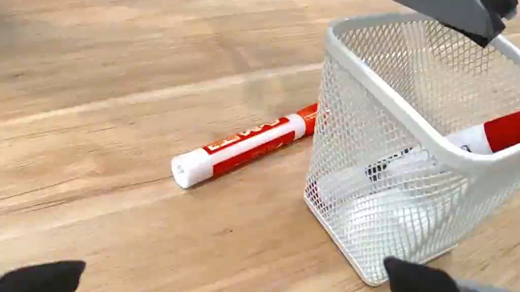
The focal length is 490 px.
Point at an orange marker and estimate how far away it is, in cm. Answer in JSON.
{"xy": [250, 144], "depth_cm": 29.6}
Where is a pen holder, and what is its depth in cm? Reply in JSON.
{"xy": [394, 190], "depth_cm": 20.4}
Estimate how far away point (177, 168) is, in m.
0.277
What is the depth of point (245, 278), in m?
0.245
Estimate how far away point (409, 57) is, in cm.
25.3
